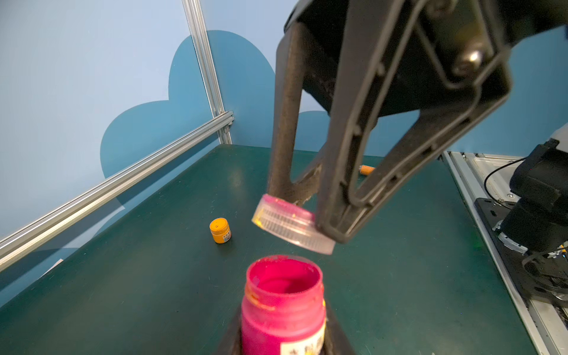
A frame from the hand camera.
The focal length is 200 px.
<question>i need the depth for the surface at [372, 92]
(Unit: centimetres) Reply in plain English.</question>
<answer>I'd say 6.4 centimetres.</answer>
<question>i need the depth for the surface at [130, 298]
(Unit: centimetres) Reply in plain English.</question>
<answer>I'd say 29.8 centimetres.</answer>
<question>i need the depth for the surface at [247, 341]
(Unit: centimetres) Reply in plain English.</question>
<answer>I'd say 6.9 centimetres.</answer>
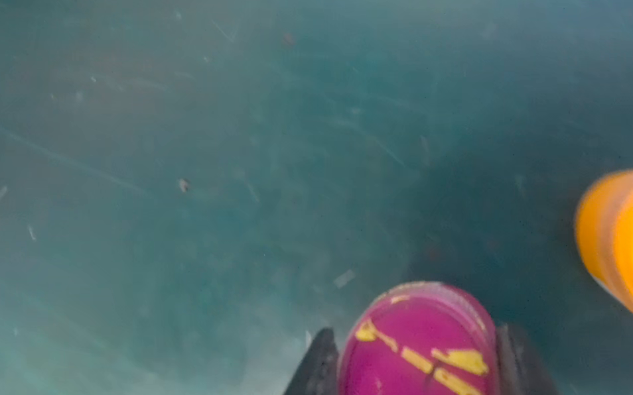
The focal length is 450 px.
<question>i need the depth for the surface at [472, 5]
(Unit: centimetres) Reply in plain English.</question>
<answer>I'd say 12.9 centimetres.</answer>
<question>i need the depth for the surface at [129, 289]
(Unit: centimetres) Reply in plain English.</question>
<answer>I'd say 16.2 centimetres.</answer>
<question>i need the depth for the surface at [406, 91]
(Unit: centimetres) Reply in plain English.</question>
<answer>I'd say 13.5 centimetres.</answer>
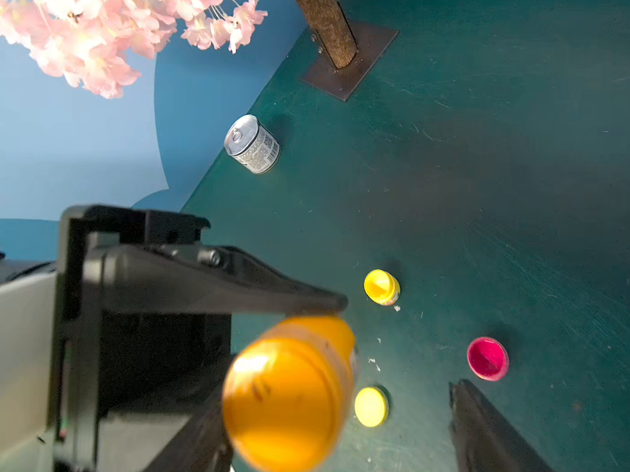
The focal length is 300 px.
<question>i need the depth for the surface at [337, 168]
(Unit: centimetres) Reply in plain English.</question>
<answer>I'd say 46.5 centimetres.</answer>
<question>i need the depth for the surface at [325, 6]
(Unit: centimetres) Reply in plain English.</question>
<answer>I'd say 47.2 centimetres.</answer>
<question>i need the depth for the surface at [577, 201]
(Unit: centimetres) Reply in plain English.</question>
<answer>I'd say 28.1 centimetres.</answer>
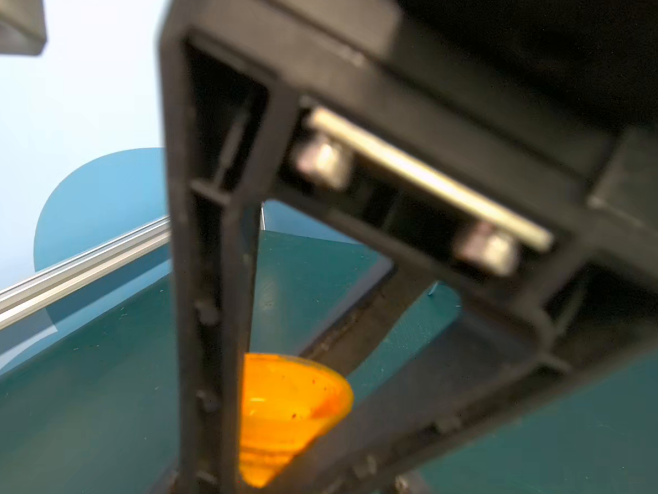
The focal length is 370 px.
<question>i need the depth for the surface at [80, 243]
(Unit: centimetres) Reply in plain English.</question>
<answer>I'd say 44.5 centimetres.</answer>
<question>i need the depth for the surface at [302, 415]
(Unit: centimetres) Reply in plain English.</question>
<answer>I'd say 7.1 centimetres.</answer>
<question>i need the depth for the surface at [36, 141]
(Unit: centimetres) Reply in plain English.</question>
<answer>I'd say 38.5 centimetres.</answer>
